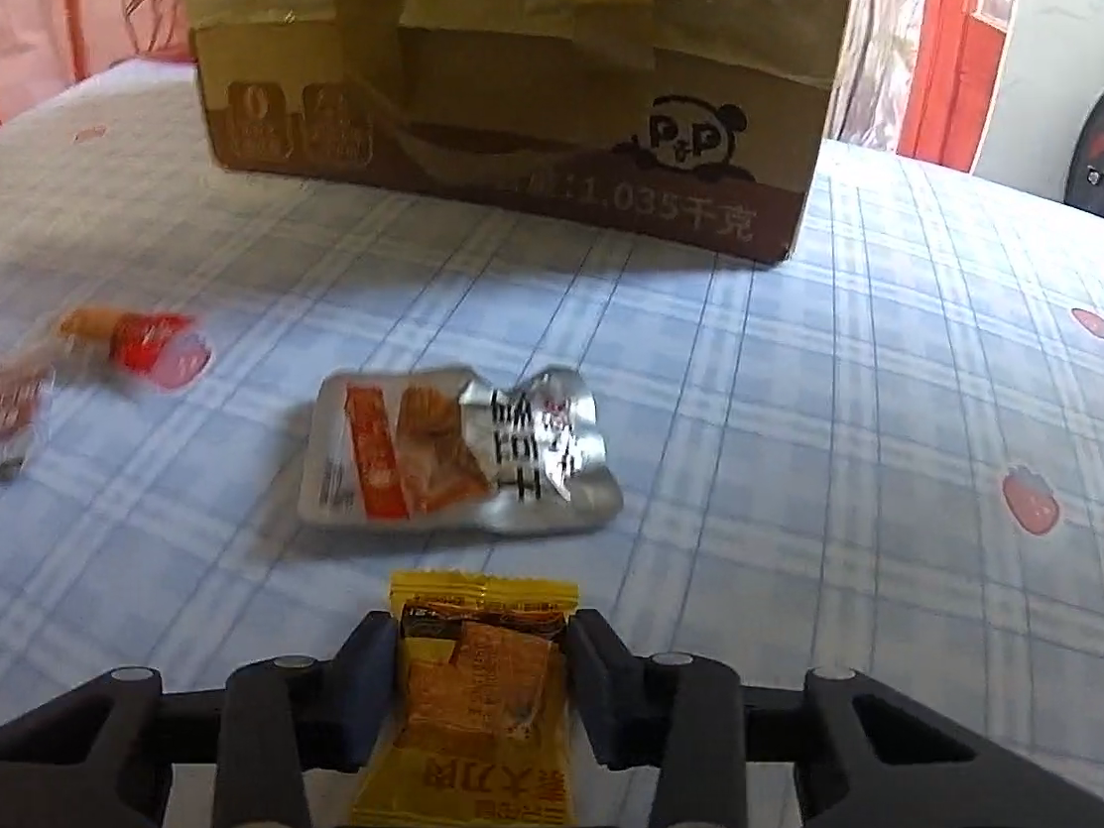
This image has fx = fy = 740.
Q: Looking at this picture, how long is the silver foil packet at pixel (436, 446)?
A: It's about 84 millimeters long.
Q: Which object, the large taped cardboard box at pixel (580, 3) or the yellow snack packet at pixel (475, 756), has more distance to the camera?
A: That would be the large taped cardboard box.
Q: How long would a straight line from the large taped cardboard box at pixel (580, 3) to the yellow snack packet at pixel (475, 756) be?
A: The distance is about 246 millimeters.
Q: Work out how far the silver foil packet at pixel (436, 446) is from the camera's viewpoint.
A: The depth is 204 millimeters.
